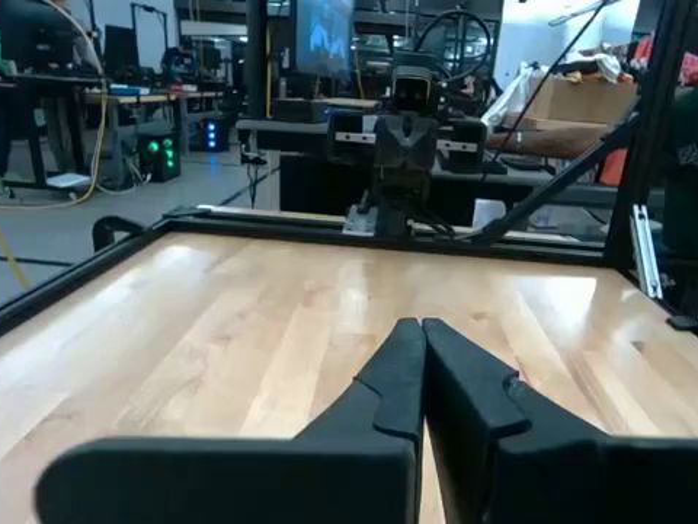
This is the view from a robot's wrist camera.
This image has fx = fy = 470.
Prompt: depth from camera for the spot at pixel (236, 306)
A rough figure will do.
Response: 57 cm.

Prompt: depth from camera for the spot at pixel (307, 165)
A rough figure will do.
Response: 142 cm.

Prompt: depth from camera for the spot at pixel (288, 38)
A rough figure will do.
Response: 104 cm.

Prompt: depth from camera for the spot at pixel (67, 150)
A rough figure will do.
Response: 434 cm.

